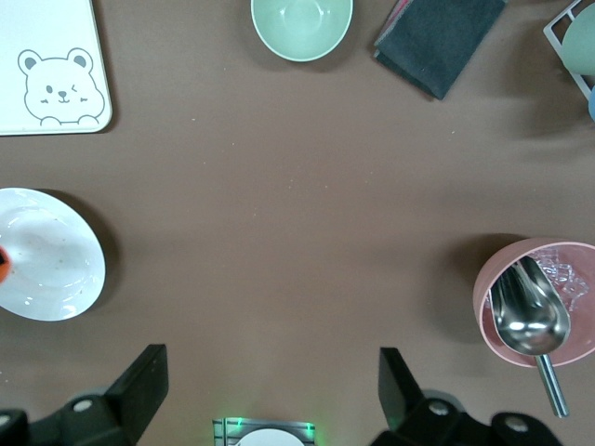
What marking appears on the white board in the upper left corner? It bears a line drawing of a winking bear.
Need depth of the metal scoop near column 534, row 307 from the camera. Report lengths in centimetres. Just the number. 52.5
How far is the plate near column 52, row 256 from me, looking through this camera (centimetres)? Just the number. 58.2
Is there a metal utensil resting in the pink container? Yes, there is.
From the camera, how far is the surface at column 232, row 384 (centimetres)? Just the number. 66.2
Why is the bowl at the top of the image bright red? It is pale green, not red.
